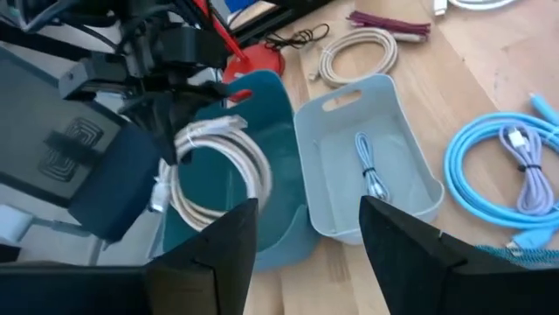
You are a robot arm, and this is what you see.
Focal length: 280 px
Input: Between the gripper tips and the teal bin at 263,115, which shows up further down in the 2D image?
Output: the gripper tips
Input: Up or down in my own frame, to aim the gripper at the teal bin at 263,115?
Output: down
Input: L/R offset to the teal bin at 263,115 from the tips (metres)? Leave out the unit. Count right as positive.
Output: -0.043
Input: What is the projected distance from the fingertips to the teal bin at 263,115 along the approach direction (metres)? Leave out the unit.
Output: 0.393
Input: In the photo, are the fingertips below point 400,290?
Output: no
